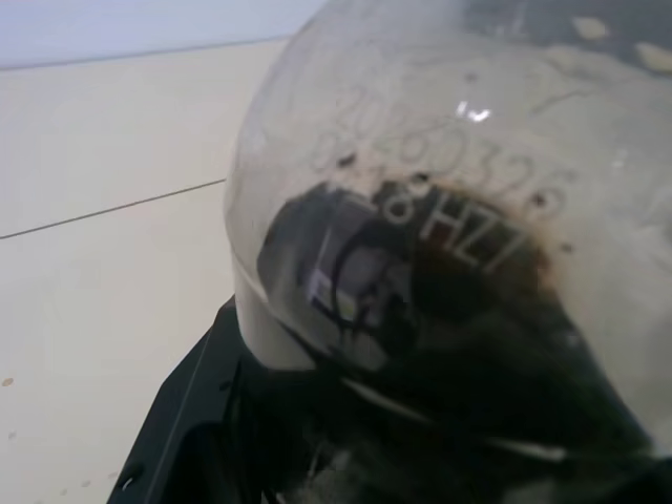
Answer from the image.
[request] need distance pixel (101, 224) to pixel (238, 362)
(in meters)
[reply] Approx. 0.217 m
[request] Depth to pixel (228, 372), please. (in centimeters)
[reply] Approx. 7.0 cm
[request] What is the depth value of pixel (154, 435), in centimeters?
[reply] Approx. 6.3 cm
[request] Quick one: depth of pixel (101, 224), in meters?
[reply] Approx. 0.245 m
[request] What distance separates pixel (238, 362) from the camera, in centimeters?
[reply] Approx. 7.1 cm
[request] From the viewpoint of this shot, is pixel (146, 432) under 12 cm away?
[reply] Yes
